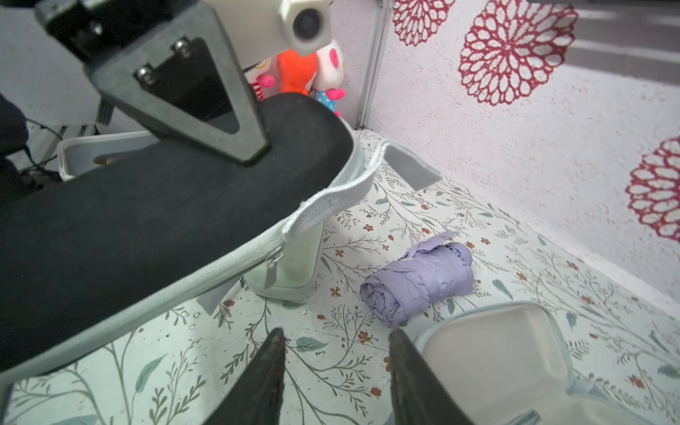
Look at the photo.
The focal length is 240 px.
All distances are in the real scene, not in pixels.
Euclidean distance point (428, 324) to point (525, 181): 42cm.
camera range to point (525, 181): 51cm.
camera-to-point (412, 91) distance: 70cm.
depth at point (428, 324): 28cm.
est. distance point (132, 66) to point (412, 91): 72cm.
